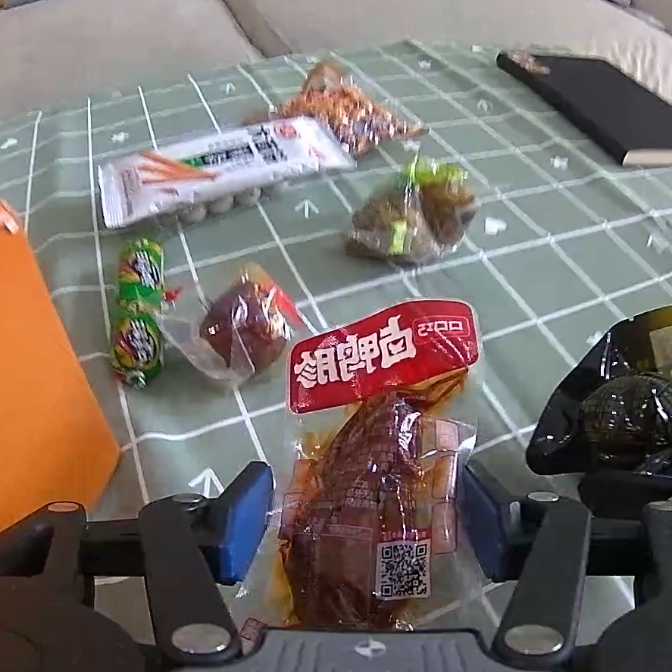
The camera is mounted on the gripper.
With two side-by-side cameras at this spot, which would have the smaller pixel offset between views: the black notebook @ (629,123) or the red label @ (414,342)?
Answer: the black notebook
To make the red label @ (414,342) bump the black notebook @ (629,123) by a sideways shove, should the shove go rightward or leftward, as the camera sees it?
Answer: rightward
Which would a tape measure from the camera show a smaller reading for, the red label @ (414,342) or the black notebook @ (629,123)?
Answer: the red label
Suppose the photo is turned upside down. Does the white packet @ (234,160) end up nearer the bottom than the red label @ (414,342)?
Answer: yes
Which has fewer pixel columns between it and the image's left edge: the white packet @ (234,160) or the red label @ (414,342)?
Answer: the white packet
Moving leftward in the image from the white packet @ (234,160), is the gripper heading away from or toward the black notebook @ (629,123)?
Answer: away from
